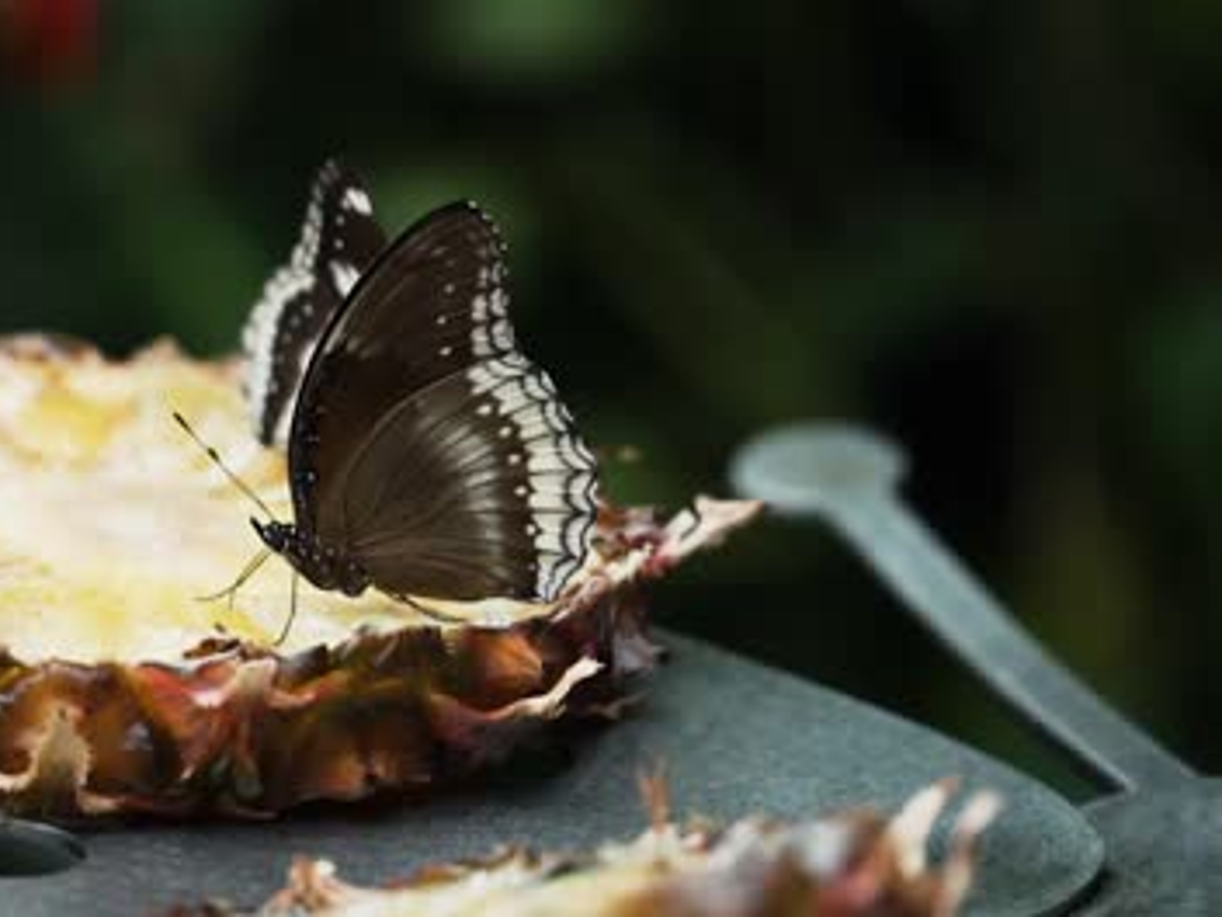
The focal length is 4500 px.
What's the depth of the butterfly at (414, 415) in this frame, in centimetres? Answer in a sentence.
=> The butterfly at (414, 415) appears at a camera distance of 50.4 centimetres.
